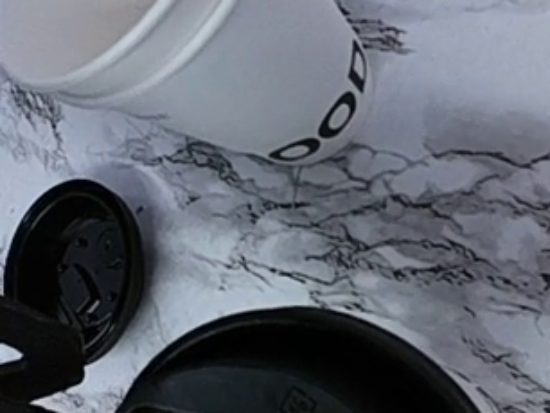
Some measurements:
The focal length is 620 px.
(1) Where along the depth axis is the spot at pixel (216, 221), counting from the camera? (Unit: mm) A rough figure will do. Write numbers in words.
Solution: two hundred sixty-nine millimetres
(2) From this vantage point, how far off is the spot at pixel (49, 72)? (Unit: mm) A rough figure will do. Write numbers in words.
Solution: one hundred fifty-seven millimetres
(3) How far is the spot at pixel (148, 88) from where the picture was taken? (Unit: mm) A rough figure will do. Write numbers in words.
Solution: one hundred fifty-one millimetres
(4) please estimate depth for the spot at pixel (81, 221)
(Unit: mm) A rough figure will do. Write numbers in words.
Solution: three hundred five millimetres
